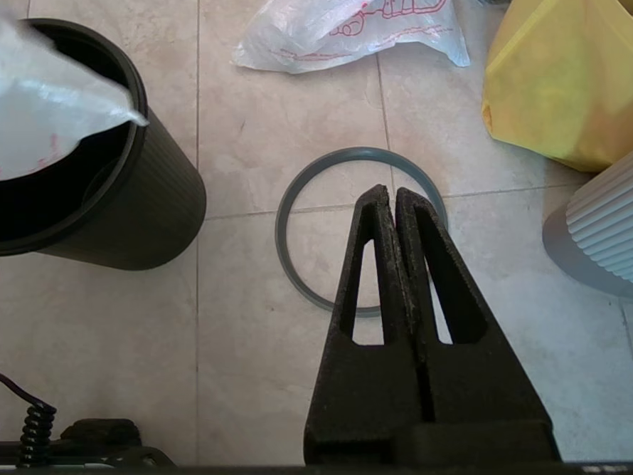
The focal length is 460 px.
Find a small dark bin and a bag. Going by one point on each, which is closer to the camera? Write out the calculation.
Small dark bin: pixel (107, 209), depth ≈ 44.5 cm
Bag: pixel (347, 9), depth ≈ 65.5 cm
Compare the depths: 44.5 < 65.5
Answer: small dark bin
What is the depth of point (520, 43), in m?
0.604
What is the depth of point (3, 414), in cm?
62.7
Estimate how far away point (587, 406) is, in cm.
60.7
